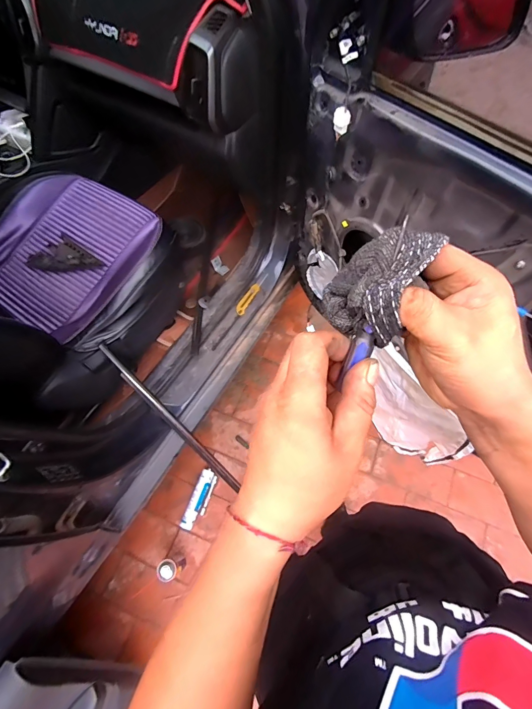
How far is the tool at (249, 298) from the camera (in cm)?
123.6
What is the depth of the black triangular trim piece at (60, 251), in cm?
95.9
